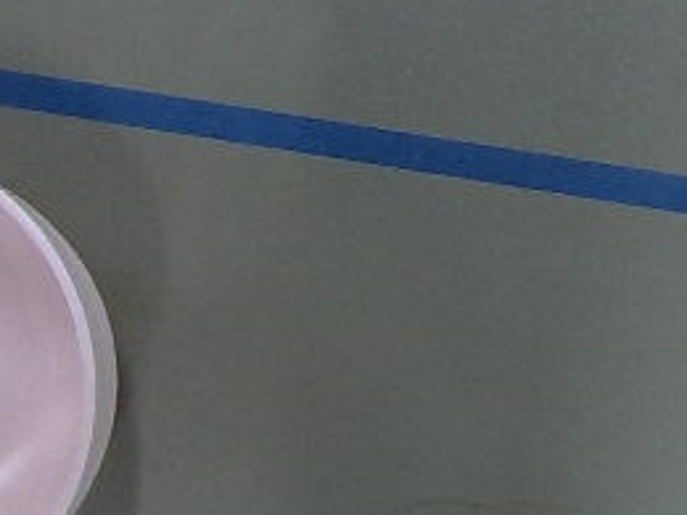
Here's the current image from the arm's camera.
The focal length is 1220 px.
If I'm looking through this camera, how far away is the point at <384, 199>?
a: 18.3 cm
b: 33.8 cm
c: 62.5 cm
b
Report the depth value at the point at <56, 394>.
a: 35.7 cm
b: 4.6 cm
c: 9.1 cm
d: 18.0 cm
a
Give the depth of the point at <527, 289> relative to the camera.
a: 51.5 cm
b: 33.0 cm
b
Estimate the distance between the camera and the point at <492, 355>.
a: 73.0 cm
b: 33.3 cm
b
